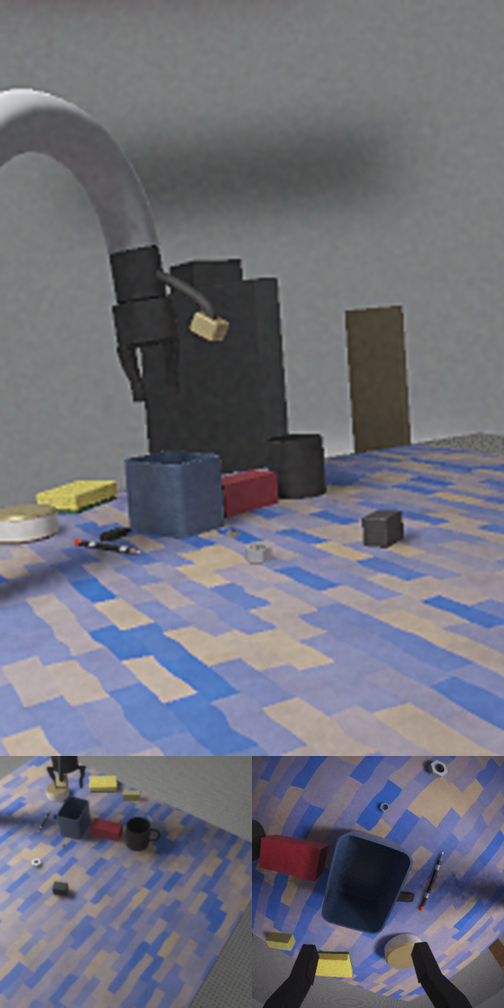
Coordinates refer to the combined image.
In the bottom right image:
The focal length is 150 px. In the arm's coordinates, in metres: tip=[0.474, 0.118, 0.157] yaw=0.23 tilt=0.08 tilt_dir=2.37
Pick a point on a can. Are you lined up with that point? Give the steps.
Can: pixel (400, 951)
Spot straight below the gripper: (368, 874)
Gap right in the picture ≈ 0.065 m
Gap up in the picture ≈ -0.146 m
Picture right, in the arm's axes = (cos(yaw), sin(yaw)) = (cos(0.23), sin(0.23)) = (0.974, 0.228)
Picture up, in the arm's axes = (-sin(yaw), cos(yaw)) = (-0.228, 0.974)
Move = gap right × picture right + gap up × picture up = 0.065 × (0.974, 0.228) + (-0.146) × (-0.228, 0.974) = (0.097, -0.127) m
Goal = tip + move = (0.474, 0.118) + (0.097, -0.127) = (0.571, -0.009) m
Length of the move = √(0.097² + (-0.127)²) = 0.160 m
Lined up (within 0.02 m)? 0.160 ≥ 0.02, so no
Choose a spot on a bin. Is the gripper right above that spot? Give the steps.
Bin: pixel (364, 881)
Spot straight below the gripper: (368, 874)
Gap right in the picture ≈ -0.005 m
Gap up in the picture ≈ -0.013 m
Picture right, in the arm's axes = (cos(yaw), sin(yaw)) = (cos(0.23), sin(0.23)) = (0.974, 0.228)
Picture up, in the arm's axes = (-sin(yaw), cos(yaw)) = (-0.228, 0.974)
Move = gap right × picture right + gap up × picture up = -0.005 × (0.974, 0.228) + (-0.013) × (-0.228, 0.974) = (-0.002, -0.014) m
Goal = tip + move = (0.474, 0.118) + (-0.002, -0.014) = (0.472, 0.104) m
Length of the move = √((-0.002)² + (-0.014)²) = 0.014 m
Lined up (within 0.02 m)? 0.014 < 0.02, so yes
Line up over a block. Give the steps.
Block: pixel (293, 856)
Spot straight below the gripper: (368, 874)
Gap right in the picture ≈ -0.104 m
Gap up in the picture ≈ 0.044 m
Picture right, in the arm's axes = (cos(yaw), sin(yaw)) = (cos(0.23), sin(0.23)) = (0.974, 0.228)
Picture up, in the arm's axes = (-sin(yaw), cos(yaw)) = (-0.228, 0.974)
Move = gap right × picture right + gap up × picture up = -0.104 × (0.974, 0.228) + 0.044 × (-0.228, 0.974) = (-0.111, 0.019) m
Goal = tip + move = (0.474, 0.118) + (-0.111, 0.019) = (0.363, 0.137) m
Length of the move = √((-0.111)² + 0.019²) = 0.113 m
Lined up to begin with (within 0.02 m)? 0.113 ≥ 0.02, so no
